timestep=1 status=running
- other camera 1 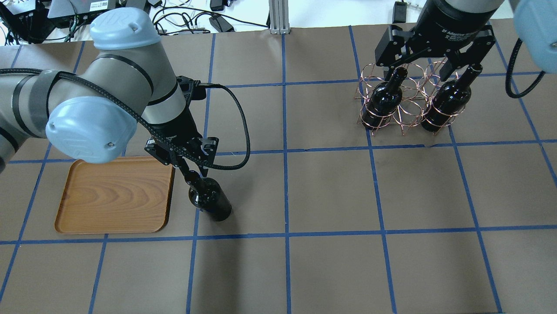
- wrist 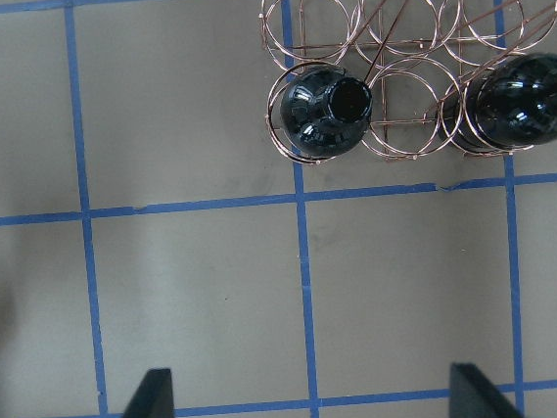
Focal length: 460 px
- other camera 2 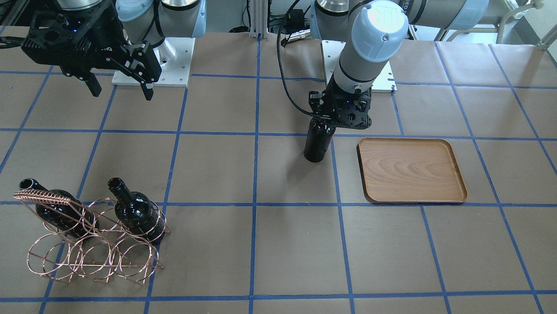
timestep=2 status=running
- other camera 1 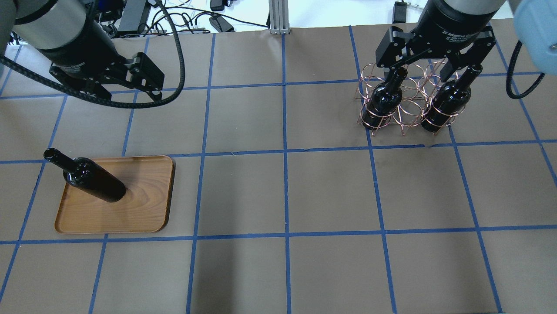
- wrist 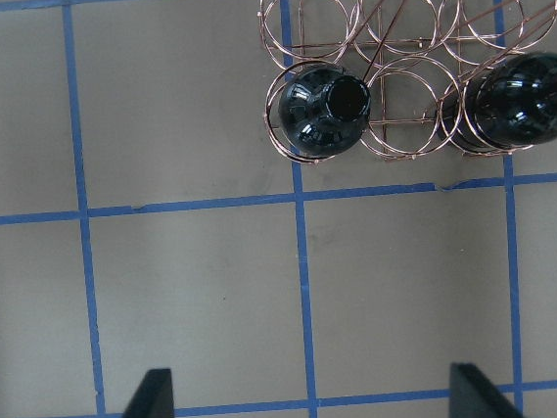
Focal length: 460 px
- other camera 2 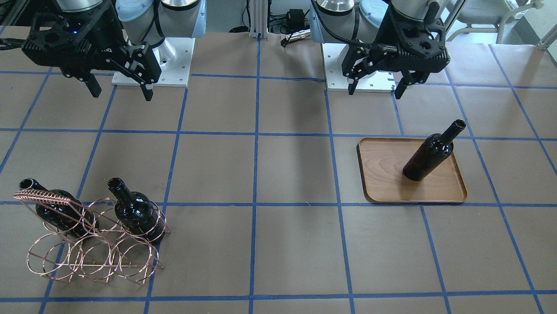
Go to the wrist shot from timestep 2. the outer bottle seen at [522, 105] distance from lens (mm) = 345
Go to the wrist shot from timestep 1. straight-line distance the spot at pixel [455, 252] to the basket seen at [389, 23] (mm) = 269
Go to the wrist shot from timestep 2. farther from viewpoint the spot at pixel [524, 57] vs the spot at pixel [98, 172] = spot at pixel [98, 172]
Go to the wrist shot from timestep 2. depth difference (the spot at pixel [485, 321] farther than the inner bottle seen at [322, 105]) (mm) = 258
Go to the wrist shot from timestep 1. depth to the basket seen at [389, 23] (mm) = 510
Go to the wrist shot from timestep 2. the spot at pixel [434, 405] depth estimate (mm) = 529
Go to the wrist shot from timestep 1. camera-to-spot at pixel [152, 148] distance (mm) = 515
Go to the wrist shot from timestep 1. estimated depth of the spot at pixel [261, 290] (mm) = 523
